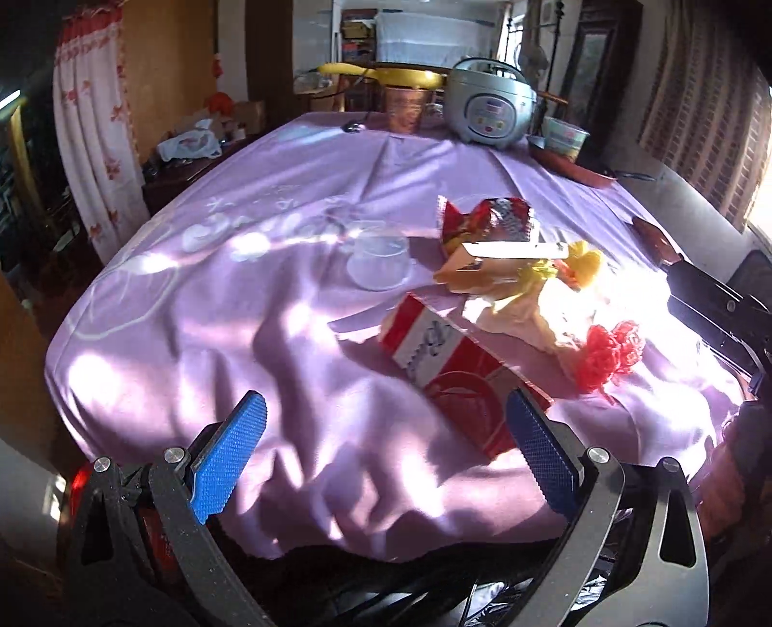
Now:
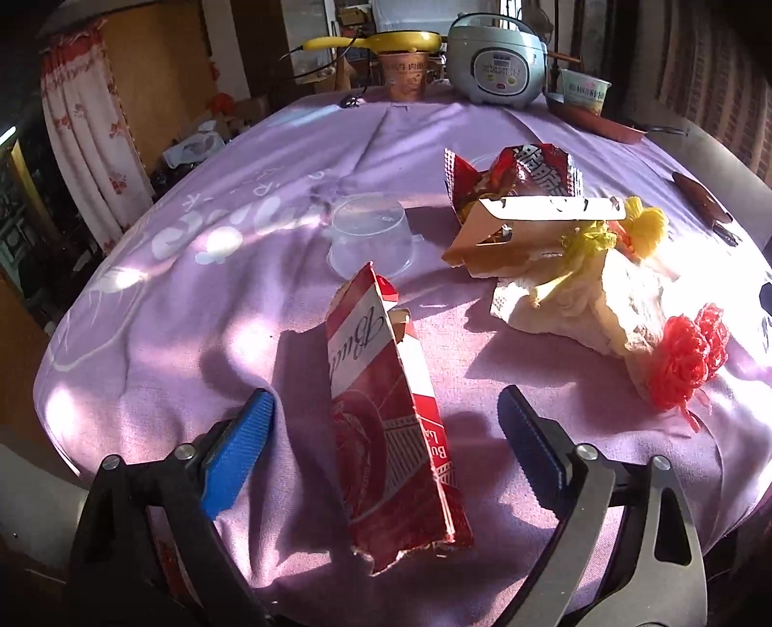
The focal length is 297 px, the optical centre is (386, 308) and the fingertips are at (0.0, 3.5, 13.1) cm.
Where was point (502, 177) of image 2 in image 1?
[479, 221]
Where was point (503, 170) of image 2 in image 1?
[481, 216]
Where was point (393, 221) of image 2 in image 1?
[399, 248]
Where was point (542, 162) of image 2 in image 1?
[510, 211]
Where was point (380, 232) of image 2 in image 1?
[390, 255]
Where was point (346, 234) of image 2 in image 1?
[366, 254]
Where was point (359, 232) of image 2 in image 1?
[373, 253]
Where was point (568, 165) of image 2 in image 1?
[528, 216]
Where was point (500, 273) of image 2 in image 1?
[471, 290]
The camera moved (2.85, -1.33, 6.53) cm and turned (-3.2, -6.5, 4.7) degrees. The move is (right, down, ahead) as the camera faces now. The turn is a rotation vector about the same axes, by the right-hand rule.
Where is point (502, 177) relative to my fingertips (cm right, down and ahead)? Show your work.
Same point in image 1: (479, 221)
Lens distortion: too large to triangulate
Depth ≈ 17.4 cm
Right of the camera ≈ 7.7 cm
Down from the camera ≈ -8.8 cm
From the fingertips = (right, down, depth) - fingertips = (7.7, -8.8, 17.4) - (0.0, 3.5, 13.1) = (7.7, -12.3, 4.3) cm
Between the fingers? no
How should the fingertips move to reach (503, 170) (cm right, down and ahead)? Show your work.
Same point in image 1: (481, 216)
Lens distortion: too large to triangulate
Depth ≈ 17.3 cm
Right of the camera ≈ 7.9 cm
Down from the camera ≈ -9.3 cm
From the fingertips = (right, down, depth) - fingertips = (7.9, -9.3, 17.3) - (0.0, 3.5, 13.1) = (7.9, -12.8, 4.2) cm
Between the fingers? no
